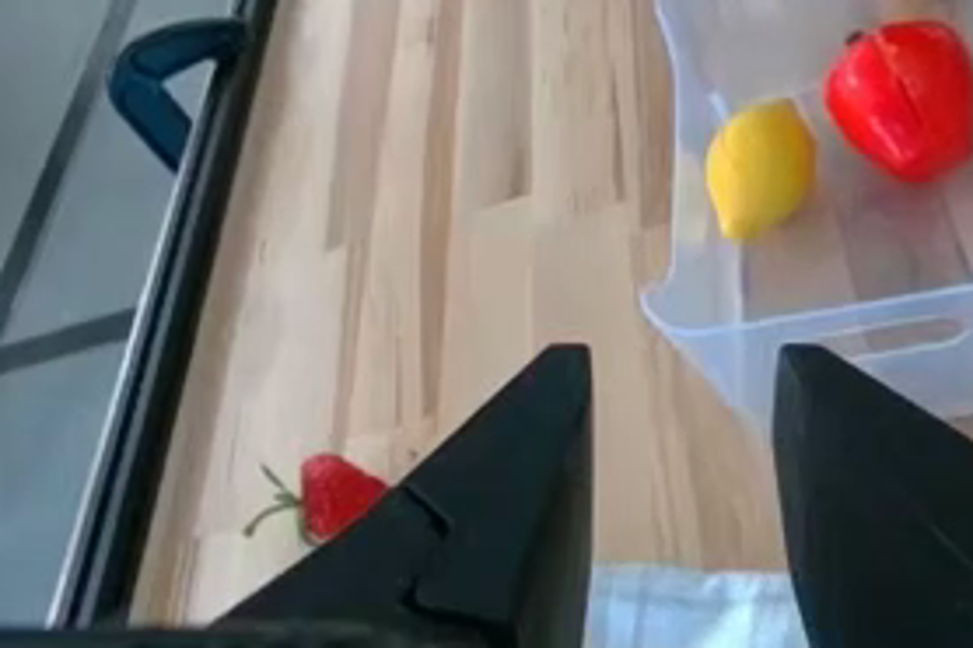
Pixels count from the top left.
### If you swept your gaze across the photo from one side edge to the other, which edge, right or left, should you start from to reach the small yellow fruit seen at (768, 148) as early as possible?
[A] right
[B] left
A

### Suppose a robot drags the red fruit seen at (897, 85) a little to the right. Relative to the image, is that toward the centre or away from the centre?
[A] toward the centre
[B] away from the centre
B

